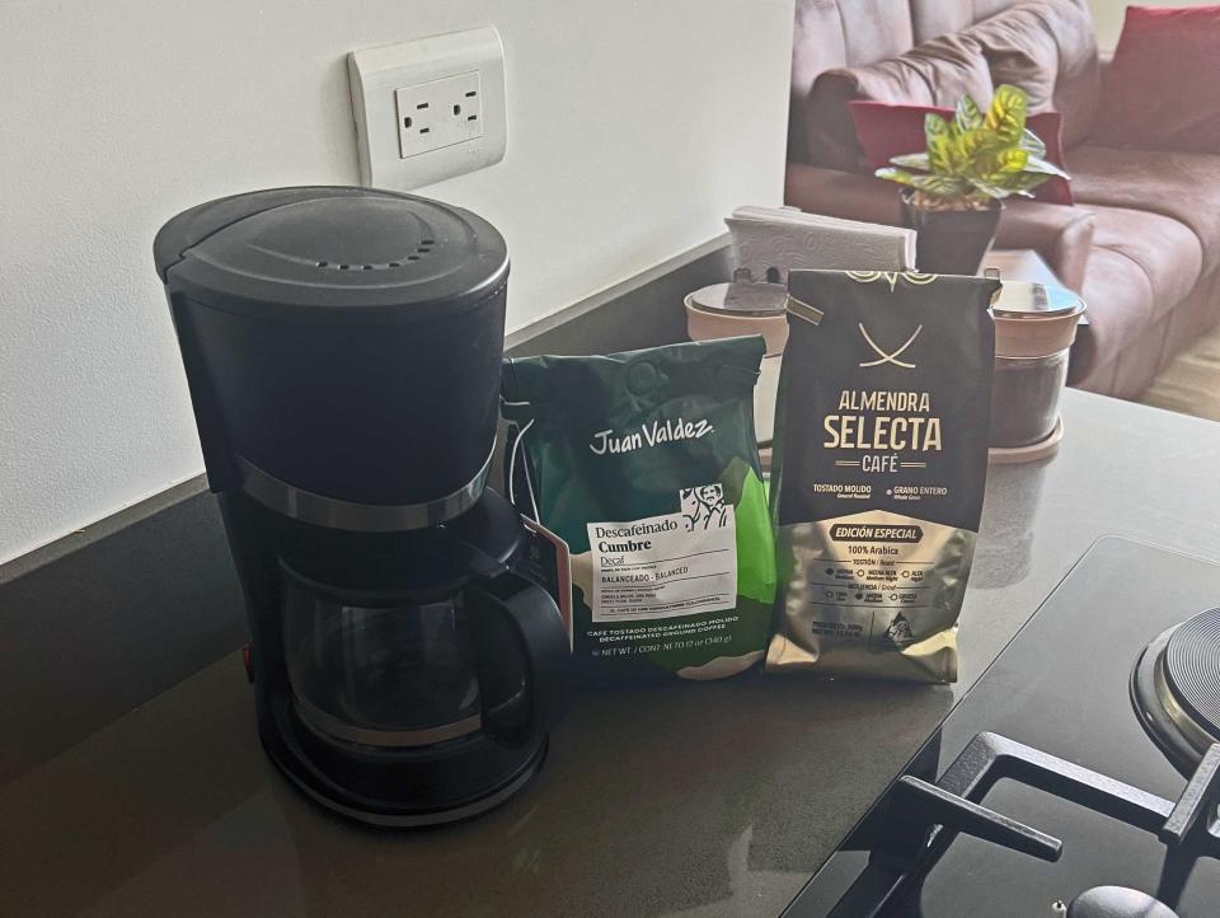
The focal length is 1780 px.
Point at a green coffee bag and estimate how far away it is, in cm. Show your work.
Pixel: (650, 505)
Edge pixels: (609, 355), (698, 678)
Apparent size = sqrt((698 - 609)^2 + (678 - 355)^2) = 335 px
Physical size: about 18.8 cm
Distance = focal length * physical size / apparent size = 1780 * 18.8 / 335 = 99.9 cm
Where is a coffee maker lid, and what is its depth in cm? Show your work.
Pixel: (332, 253)
Edge pixels: (154, 251), (507, 258)
Apparent size = sqrt((507 - 154)^2 + (258 - 251)^2) = 353 px
Physical size: about 16.7 cm
Distance = focal length * physical size / apparent size = 1780 * 16.7 / 353 = 84.2 cm
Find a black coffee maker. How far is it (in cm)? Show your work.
Pixel: (367, 492)
Edge pixels: (296, 192), (444, 818)
Apparent size = sqrt((444 - 296)^2 + (818 - 192)^2) = 643 px
Physical size: about 31.4 cm
Distance = focal length * physical size / apparent size = 1780 * 31.4 / 643 = 86.9 cm
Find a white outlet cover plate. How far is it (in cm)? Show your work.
Pixel: (414, 79)
Edge pixels: (360, 164), (501, 43)
Apparent size = sqrt((501 - 360)^2 + (164 - 43)^2) = 186 px
Physical size: about 11.1 cm
Distance = focal length * physical size / apparent size = 1780 * 11.1 / 186 = 106.2 cm
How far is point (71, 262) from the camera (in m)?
0.924
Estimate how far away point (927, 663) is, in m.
1.027
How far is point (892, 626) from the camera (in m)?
1.021
